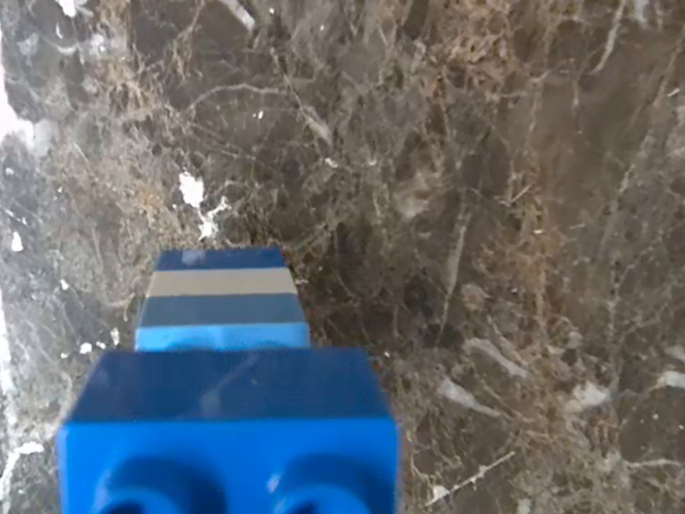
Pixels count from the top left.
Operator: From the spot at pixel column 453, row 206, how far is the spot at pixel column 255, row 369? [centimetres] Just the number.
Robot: 16.1
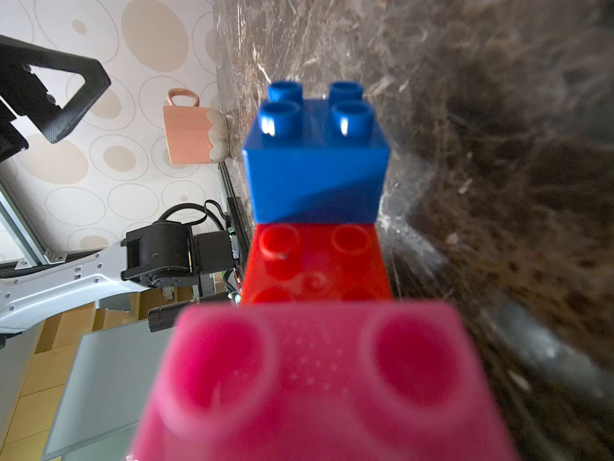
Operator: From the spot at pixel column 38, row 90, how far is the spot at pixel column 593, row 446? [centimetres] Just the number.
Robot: 32.3
